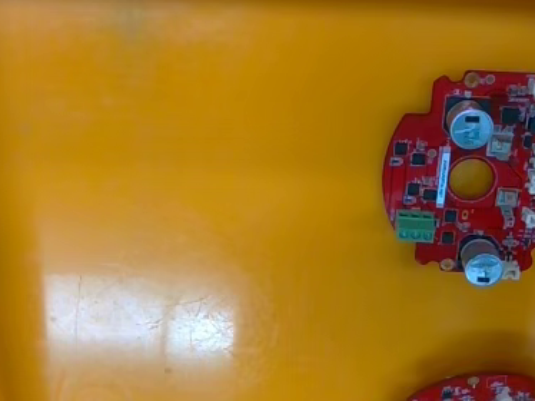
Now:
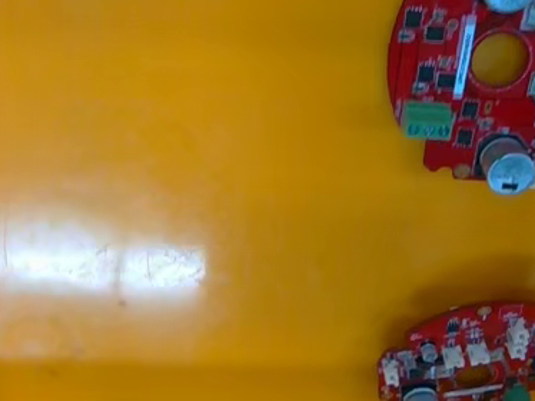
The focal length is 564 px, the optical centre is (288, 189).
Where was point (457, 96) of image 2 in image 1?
[439, 206]
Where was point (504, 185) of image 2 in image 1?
[478, 278]
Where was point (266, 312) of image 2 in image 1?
[288, 380]
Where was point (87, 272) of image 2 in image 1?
[141, 345]
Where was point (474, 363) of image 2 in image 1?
out of view
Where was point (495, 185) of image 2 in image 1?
[471, 278]
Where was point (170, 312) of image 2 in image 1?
[208, 379]
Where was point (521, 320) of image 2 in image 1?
[506, 388]
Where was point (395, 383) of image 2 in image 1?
out of view
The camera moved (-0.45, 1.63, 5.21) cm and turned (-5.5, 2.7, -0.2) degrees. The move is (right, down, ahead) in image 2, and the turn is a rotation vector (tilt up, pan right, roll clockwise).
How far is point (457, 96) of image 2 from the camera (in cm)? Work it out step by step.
In image 1: (439, 206)
Lens distortion: small
Corrected for the turn = (439, 206) rotated by (5.5, -2.7, 0.2) degrees = (411, 152)
Disparity in y = 152 - 96 = 56 px
Pixels from centre = 152 - 189 = -37 px
Depth = (focal length · move down - pixels from centre · move ahead) / disparity = (564 · 1.63 - (-37) · 5.21) / 56 = (919.32 - (-192.77)) / 56 = 1112.09 / 56 = 19.9 cm
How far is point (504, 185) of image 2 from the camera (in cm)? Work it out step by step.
In image 1: (478, 278)
Lens distortion: small
Corrected for the turn = (478, 278) rotated by (5.5, -2.7, 0.2) degrees = (447, 223)
Disparity in x = 447 - 504 = -57 px
Pixels from centre = 447 - 288 = 159 px
Depth = (focal length · move right - pixels from centre · move ahead) / disparity = (564 · (-0.45) - 159 · 5.21) / (-57) = (-253.8 - 828.39) / (-57) = -1082.19 / (-57) = 19.0 cm
